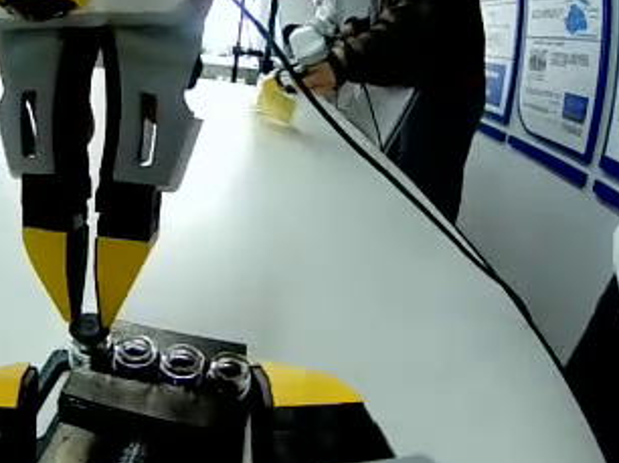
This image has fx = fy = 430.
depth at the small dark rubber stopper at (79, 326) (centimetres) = 16.5
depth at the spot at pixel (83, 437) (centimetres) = 15.1
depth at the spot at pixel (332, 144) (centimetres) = 93.5
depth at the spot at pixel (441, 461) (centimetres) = 22.2
